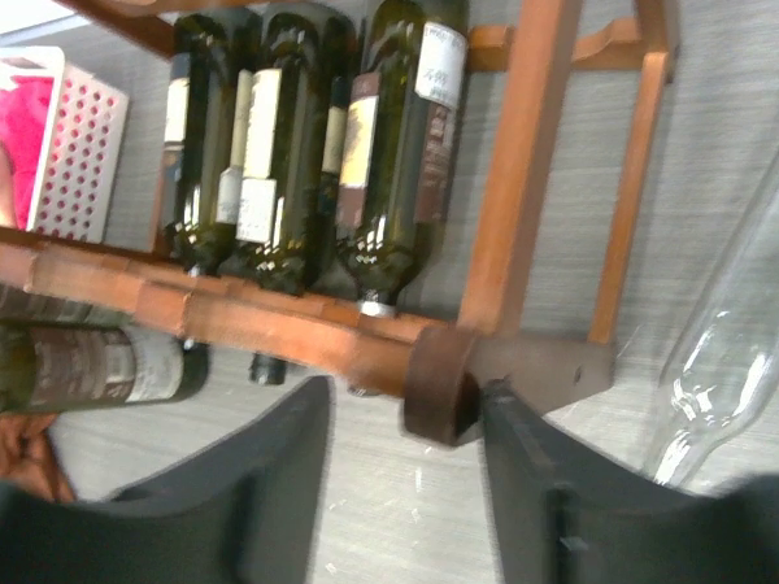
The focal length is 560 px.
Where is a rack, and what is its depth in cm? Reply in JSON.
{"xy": [414, 357], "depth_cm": 14.3}
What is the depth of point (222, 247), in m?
0.47
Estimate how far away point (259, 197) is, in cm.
41.9
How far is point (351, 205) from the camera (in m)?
0.38
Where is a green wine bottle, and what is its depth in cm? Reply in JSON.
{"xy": [407, 87], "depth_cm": 36.2}
